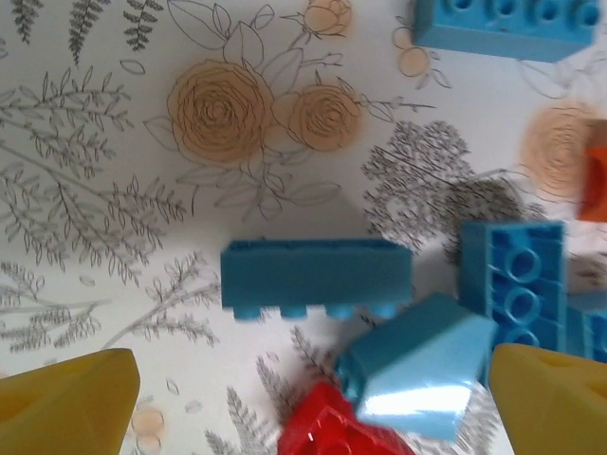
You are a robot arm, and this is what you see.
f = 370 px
would the gripper's fingertips end up beyond the red brick at (341, 431) after going 0.4 inches forward? True or false? -> false
To keep away from the sloped blue brick at (417, 380), should the gripper head left or head right? -> left
Up or down: where is the red brick at (341, 431) in the image relative to the long blue brick at (318, 275)? -> down
one word, left or right: which side of the sloped blue brick at (417, 380) is the long blue brick at (318, 275) on in the picture? -> left
Would you say my fingertips are to the right of the red brick at (341, 431)? True or false? -> false
